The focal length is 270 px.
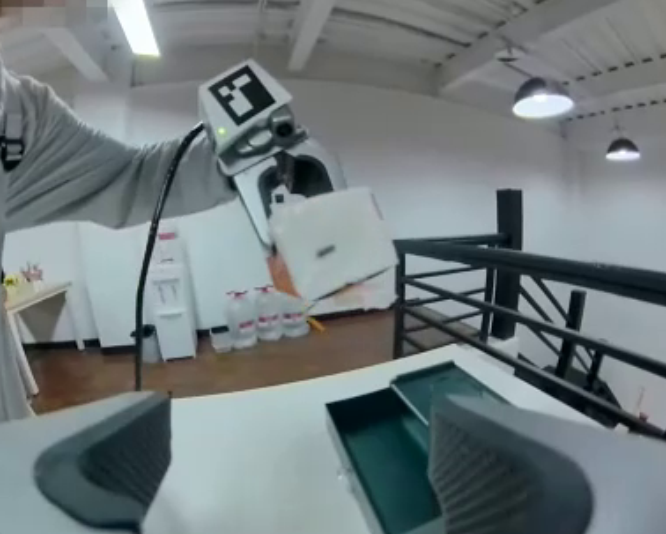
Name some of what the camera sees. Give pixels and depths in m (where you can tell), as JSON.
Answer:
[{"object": "black railing", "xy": [585, 302]}, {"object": "box", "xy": [400, 453], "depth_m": 0.343}]

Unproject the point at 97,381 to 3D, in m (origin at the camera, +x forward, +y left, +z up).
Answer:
(1.579, 1.896, -0.942)

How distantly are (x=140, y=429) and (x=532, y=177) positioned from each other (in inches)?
193.89

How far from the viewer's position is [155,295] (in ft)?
6.47

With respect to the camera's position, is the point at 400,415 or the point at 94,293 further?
the point at 94,293

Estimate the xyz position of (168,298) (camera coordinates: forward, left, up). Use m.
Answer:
(2.010, 1.403, -0.270)

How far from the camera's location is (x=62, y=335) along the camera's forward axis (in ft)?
6.34

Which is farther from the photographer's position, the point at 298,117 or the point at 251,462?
the point at 298,117

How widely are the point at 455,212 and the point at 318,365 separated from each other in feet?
8.02

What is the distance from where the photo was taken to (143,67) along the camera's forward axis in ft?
6.16

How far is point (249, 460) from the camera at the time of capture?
1.071 ft

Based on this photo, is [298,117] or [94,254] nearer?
[94,254]

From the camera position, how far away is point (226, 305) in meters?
2.33

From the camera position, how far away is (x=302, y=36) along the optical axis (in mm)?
1793

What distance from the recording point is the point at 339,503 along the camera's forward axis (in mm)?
268

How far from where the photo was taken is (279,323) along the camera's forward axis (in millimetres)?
2480

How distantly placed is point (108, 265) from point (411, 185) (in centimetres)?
321.7

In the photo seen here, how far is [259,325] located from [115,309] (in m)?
1.41
